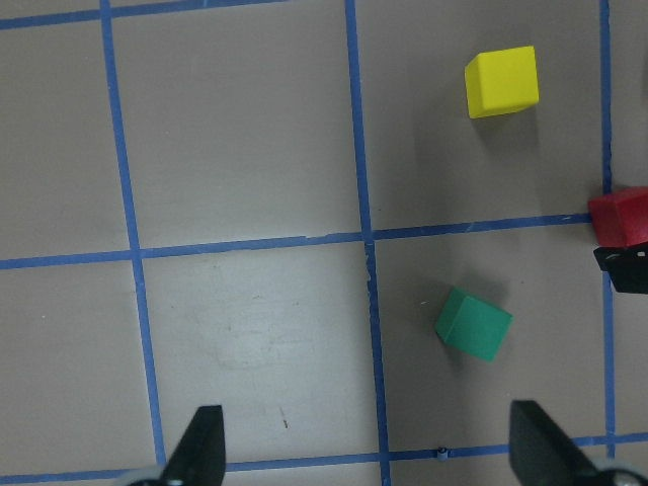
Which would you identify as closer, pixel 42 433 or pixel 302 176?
pixel 302 176

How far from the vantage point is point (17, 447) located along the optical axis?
1.681 ft

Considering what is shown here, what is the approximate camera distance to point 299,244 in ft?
1.583

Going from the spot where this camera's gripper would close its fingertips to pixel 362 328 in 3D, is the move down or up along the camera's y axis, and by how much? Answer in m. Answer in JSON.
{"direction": "down", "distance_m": 0.030}

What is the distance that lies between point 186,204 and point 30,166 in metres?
0.164

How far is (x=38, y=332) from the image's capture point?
0.498 m

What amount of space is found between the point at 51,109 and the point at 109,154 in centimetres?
7.3

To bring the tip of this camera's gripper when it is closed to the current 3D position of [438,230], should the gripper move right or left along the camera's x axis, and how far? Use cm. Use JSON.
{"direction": "right", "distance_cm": 10.2}

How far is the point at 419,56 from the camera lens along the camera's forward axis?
0.460 m

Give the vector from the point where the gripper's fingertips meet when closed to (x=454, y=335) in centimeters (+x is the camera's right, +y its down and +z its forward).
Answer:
(10.6, 2.7, 27.8)

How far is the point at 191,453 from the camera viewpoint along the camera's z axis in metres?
0.117

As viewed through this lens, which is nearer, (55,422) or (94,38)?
(94,38)

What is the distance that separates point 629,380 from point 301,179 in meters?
0.403

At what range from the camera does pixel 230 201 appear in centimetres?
47.9

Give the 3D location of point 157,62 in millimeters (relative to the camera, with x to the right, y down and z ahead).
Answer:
(-168, -181, 465)

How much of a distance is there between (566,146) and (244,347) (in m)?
0.387

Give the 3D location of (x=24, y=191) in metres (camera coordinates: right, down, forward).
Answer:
(-0.310, -0.054, 0.481)

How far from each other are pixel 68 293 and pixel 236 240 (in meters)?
0.187

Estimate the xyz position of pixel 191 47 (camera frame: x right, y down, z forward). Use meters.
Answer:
(-0.133, -0.195, 0.463)

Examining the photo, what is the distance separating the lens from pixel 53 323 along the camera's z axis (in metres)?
0.497

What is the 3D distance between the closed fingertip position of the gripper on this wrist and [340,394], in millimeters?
354

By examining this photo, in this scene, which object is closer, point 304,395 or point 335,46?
point 335,46

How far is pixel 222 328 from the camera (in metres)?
0.494

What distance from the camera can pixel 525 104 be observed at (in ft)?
1.382

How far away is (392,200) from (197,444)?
381 millimetres
